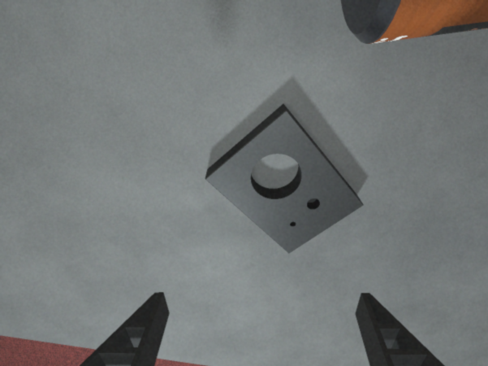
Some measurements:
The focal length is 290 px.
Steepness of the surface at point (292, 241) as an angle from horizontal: 0 deg
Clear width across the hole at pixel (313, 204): 0.9 cm
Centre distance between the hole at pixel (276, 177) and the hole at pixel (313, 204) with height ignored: 3.2 cm
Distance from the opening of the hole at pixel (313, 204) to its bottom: 0.8 cm
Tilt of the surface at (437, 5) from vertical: 49 deg
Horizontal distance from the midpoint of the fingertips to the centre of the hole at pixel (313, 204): 3.8 cm
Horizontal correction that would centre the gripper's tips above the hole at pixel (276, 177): 2.2 cm
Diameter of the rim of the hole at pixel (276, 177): 3.2 cm
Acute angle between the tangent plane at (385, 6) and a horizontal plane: 58 deg
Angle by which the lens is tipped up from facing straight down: 29 deg
